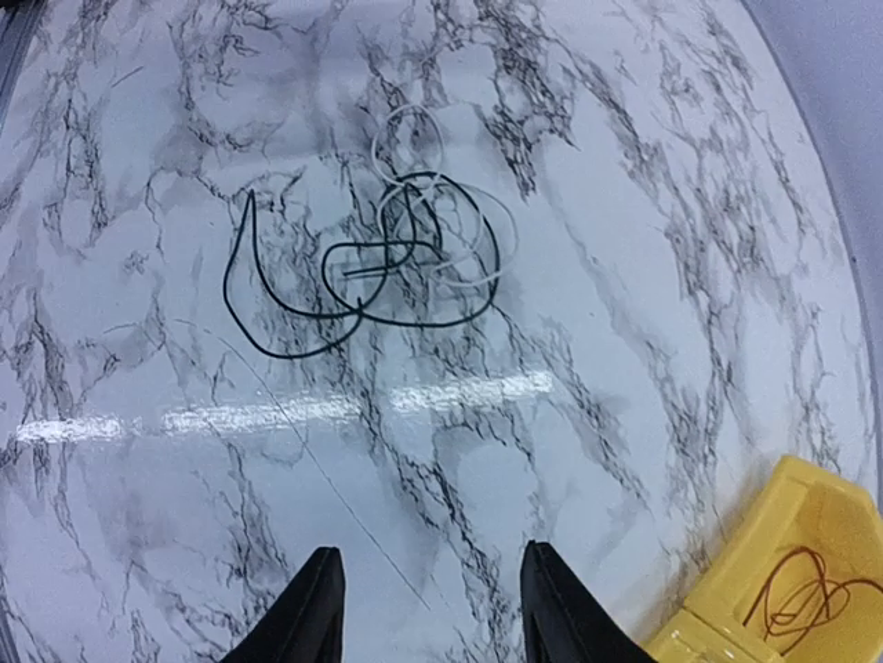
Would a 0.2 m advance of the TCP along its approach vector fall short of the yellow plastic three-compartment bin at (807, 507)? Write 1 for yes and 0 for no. 0
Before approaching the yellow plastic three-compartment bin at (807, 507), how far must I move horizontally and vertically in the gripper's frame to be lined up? Right by 26.1 cm, down by 13.0 cm
